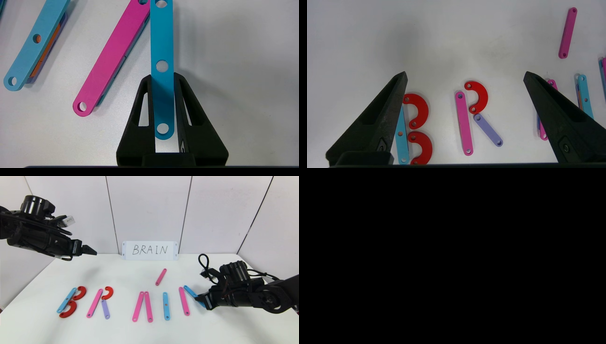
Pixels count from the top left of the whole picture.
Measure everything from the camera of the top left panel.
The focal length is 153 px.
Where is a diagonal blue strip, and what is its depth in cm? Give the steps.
Position in the image: (161, 44)
Opposite edges: (151, 70), (173, 69)
Apparent span = √((173 − 151)² + (70 − 69)²) = 22 px
Real span ≈ 1.8 cm
Depth = focal length × real span ÷ apparent span = 153 × 1.8 ÷ 22 = 12.5 cm
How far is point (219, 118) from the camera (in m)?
0.136
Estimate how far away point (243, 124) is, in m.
0.133
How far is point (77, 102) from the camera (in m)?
0.143
